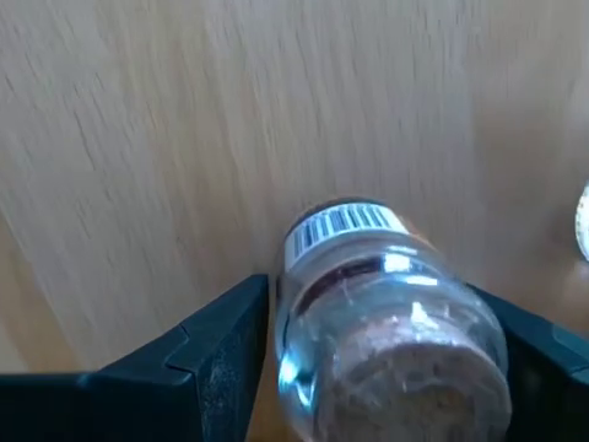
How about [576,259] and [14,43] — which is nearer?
[14,43]

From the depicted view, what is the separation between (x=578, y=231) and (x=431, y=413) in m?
0.082

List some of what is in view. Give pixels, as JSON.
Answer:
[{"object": "clear jar", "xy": [389, 325]}]

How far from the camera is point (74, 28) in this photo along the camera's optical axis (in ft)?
0.303

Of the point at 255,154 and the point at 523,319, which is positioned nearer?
the point at 523,319

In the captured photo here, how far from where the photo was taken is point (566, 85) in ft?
0.324

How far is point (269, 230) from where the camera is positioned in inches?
4.27

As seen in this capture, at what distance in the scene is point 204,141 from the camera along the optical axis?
10.1cm

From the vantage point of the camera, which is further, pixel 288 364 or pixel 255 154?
pixel 255 154

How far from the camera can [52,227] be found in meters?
0.107

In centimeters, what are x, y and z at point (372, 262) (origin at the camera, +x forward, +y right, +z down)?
(7.9, 1.6, 0.8)

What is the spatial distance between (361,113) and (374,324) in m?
0.057

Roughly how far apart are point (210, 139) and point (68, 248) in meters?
0.049

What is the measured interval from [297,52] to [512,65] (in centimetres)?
5.4

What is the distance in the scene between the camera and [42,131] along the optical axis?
9.9 cm

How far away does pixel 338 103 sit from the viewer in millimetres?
99

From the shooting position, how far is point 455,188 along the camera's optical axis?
106 millimetres

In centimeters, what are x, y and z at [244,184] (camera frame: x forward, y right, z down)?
(10.5, -1.3, -0.9)
